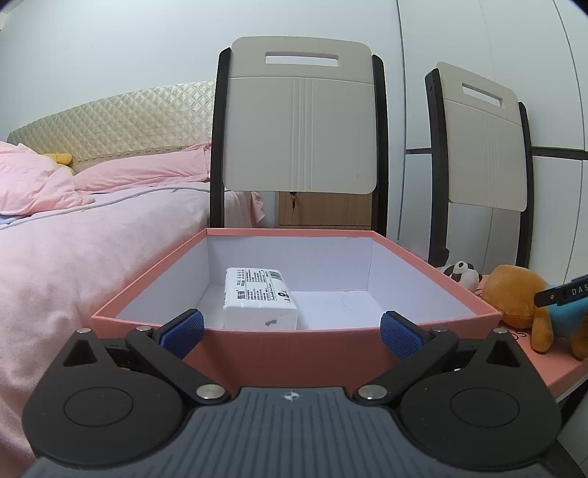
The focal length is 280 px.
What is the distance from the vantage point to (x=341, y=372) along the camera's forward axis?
159mm

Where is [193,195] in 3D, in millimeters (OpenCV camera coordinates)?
(-202, -105, 533)

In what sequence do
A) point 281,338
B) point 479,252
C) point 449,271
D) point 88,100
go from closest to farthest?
point 281,338 → point 449,271 → point 479,252 → point 88,100

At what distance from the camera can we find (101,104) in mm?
1052

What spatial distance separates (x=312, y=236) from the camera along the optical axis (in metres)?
0.473

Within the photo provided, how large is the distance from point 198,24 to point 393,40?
1.093m

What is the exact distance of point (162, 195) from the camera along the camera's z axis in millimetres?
469

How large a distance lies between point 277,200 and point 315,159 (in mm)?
478

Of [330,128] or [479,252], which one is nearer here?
[330,128]

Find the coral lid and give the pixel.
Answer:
(548, 368)

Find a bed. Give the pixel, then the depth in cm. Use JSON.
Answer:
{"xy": [74, 250], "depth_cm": 19.2}

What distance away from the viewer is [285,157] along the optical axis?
496 millimetres

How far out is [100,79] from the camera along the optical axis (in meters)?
1.077

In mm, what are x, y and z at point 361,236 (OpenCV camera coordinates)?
(121, -18, 474)

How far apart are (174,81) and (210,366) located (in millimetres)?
1469

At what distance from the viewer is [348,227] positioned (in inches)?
39.17

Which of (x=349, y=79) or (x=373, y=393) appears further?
(x=349, y=79)

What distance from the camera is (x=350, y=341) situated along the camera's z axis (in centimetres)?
15.3

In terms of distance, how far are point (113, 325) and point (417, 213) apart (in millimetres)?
1395
